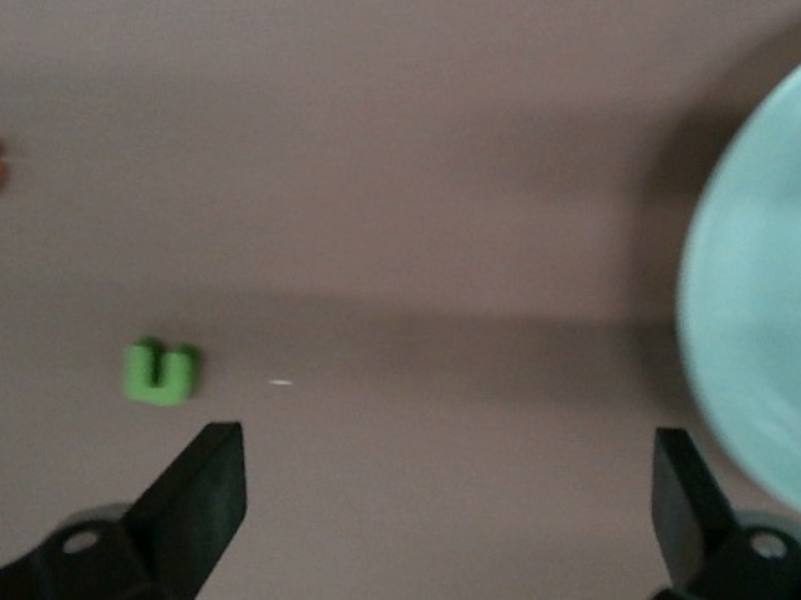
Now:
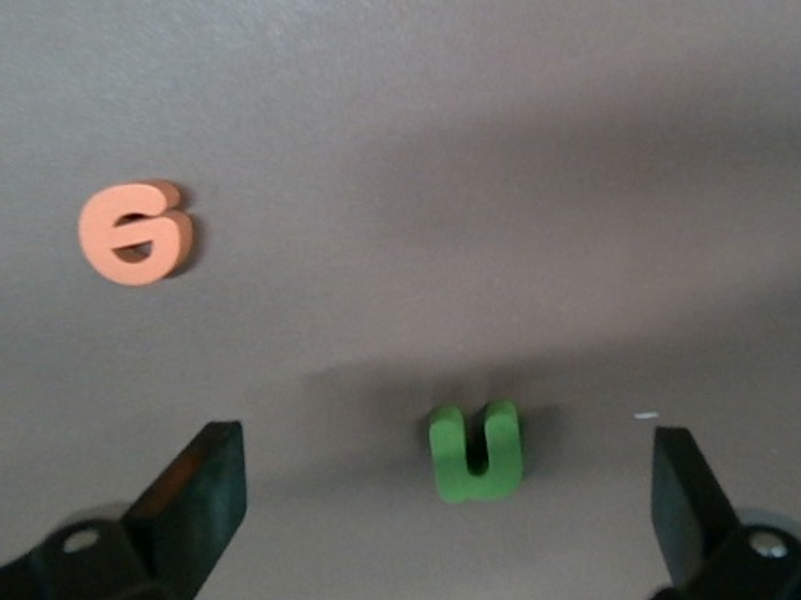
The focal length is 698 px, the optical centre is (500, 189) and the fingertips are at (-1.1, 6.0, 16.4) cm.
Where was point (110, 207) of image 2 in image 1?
out of view
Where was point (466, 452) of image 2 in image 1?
[150, 369]
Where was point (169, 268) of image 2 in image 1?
out of view
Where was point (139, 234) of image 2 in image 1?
out of view
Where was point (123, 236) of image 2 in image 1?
out of view
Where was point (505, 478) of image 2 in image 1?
[175, 394]
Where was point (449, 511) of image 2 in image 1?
[128, 405]
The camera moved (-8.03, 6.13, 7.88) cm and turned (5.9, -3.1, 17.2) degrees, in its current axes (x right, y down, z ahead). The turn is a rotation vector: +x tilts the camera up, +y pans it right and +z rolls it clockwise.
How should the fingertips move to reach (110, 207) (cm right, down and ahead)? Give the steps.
Match in image 1: out of view, so can't triangulate
Estimated depth ≈ 17.0 cm
Right of the camera = (x − centre x) × depth / focal length = (110 − 500) × 17.0 / 698 = -9.5 cm
Down from the camera = (y − centre y) × depth / focal length = (207 − 189) × 17.0 / 698 = 0.4 cm
From the fingertips = (right, down, depth) − fingertips = (-9.5, 0.4, 17.0) − (-1.1, 6.0, 16.4) = (-8.4, -5.6, 0.6) cm
Between the fingers? no
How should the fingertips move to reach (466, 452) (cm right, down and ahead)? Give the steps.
Match in image 1: (150, 369)
Lens distortion: small
Corrected for the turn = (150, 369) rotated by (-5.9, 3.1, -17.2) degrees = (263, 535)
Disparity in x = 263 − 466 = -203 px
Pixels from centre = 263 − 500 = -237 px
Depth = (focal length × move right − pixels from centre × move ahead) / disparity = (698 × (-8.03) − (-237) × 7.88) / (-203) = (-5604.94 − (-1867.56)) / (-203) = -3737.38 / (-203) = 18.4 cm
Right of the camera = (x − centre x) × depth / focal length = (466 − 500) × 18.4 / 698 = -0.9 cm
Down from the camera = (y − centre y) × depth / focal length = (452 − 189) × 18.4 / 698 = 6.9 cm
From the fingertips = (right, down, depth) − fingertips = (-0.9, 6.9, 18.4) − (-1.1, 6.0, 16.4) = (0.2, 0.9, 2.0) cm
Between the fingers? no
